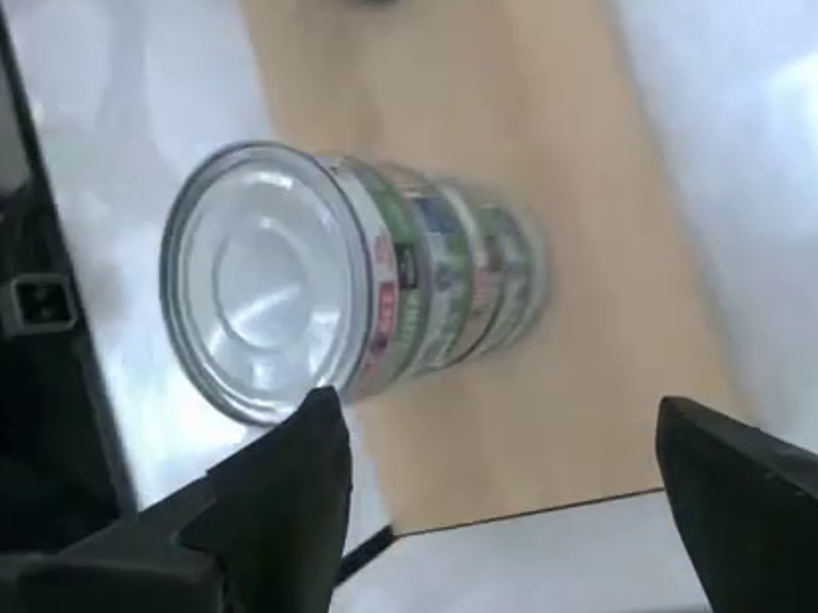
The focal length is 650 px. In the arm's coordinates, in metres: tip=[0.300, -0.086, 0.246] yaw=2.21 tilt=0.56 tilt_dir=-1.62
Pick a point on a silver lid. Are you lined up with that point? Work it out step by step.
Silver lid: at (266, 284)
Going straight down, the gripper lands at: (666, 346)
Offset right in the picture: about -0.095 m
Offset up in the picture: about 0.025 m
Picture right, in the arm's axes = (cos(yaw), sin(yaw)) = (cos(2.21), sin(2.21)) = (-0.597, 0.803)
Picture up, in the arm's axes = (-sin(yaw), cos(yaw)) = (-0.803, -0.597)
Move = offset right * picture right + offset up * picture up = -0.095 * (-0.597, 0.803) + 0.025 * (-0.803, -0.597) = (0.037, -0.091) m
Target = tip + move = (0.300, -0.086) + (0.037, -0.091) = (0.337, -0.177) m
Distance to move = sqrt(0.037^2 + (-0.091)^2) = 0.098 m
Lined up (within 0.02 m)? 0.098 >= 0.02, so no
